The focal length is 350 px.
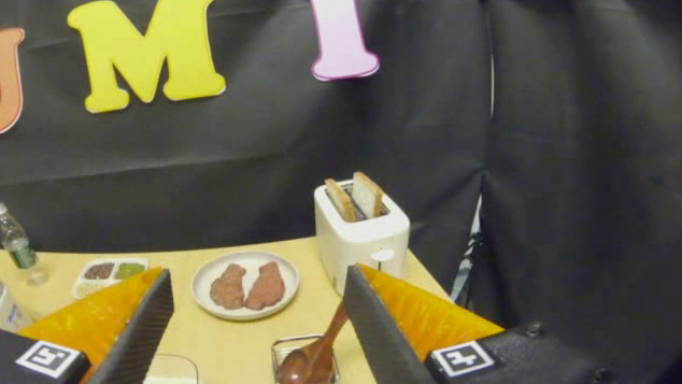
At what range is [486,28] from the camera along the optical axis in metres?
0.87

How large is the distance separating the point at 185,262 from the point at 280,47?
0.60 m

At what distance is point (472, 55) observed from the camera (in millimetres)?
894

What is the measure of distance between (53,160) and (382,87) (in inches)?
34.74

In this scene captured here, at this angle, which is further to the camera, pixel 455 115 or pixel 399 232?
pixel 455 115

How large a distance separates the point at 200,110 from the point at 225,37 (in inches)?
8.16

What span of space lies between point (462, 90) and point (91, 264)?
108.8 cm

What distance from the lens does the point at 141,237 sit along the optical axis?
809mm

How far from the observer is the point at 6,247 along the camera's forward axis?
44.5 centimetres

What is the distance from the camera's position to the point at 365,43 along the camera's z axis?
804mm

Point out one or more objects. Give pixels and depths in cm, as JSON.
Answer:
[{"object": "toaster", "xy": [359, 236], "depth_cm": 53.7}, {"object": "wooden spoon", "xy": [320, 347], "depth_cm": 38.2}]

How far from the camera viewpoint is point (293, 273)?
2.134 feet

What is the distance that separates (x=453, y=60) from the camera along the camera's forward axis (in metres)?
0.89

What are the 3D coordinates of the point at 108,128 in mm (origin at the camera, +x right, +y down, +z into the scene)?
(-547, -158, 675)

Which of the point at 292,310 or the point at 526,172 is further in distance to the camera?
the point at 526,172

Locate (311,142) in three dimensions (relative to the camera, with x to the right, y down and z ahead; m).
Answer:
(-0.073, -0.140, 0.859)

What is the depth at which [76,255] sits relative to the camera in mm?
655

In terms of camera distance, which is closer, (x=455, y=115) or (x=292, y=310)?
(x=292, y=310)
